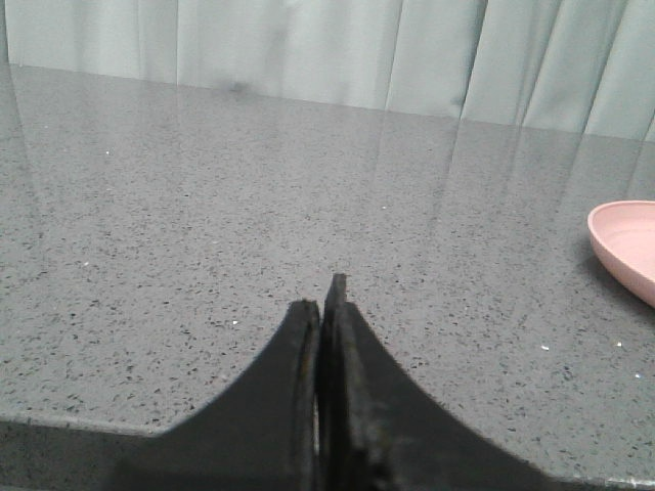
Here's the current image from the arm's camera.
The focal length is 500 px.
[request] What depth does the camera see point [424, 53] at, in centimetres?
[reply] I'd say 73.6 centimetres.
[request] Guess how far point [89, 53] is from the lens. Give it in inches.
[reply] It's about 30.1 inches away.
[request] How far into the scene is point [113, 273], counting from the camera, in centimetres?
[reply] Depth: 28.1 centimetres.
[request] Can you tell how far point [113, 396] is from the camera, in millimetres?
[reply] Close to 201 millimetres.
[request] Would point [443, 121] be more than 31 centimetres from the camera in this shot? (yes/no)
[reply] Yes
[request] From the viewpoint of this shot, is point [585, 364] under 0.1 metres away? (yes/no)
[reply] No
